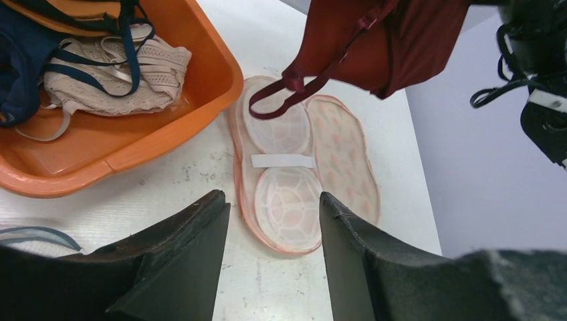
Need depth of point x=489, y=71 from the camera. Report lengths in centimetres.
76.7
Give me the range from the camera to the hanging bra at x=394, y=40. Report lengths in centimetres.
23.7
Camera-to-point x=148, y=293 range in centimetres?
6.4
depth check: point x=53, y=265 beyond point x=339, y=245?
no
